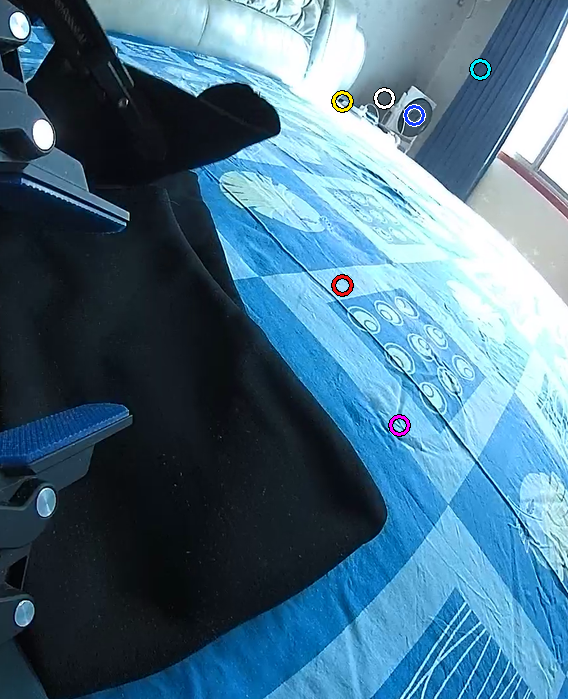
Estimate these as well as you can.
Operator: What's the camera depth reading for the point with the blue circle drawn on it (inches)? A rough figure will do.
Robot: 93in, roughly.
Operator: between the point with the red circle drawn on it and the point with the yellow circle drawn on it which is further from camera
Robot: The more distant is the point with the yellow circle drawn on it.
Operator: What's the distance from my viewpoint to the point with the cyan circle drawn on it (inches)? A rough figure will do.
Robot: It's 85in away.
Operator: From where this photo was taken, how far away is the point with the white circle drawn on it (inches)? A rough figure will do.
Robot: I'd estimate 93in.
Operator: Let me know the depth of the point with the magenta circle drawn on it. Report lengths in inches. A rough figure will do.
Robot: It's about 11in away.
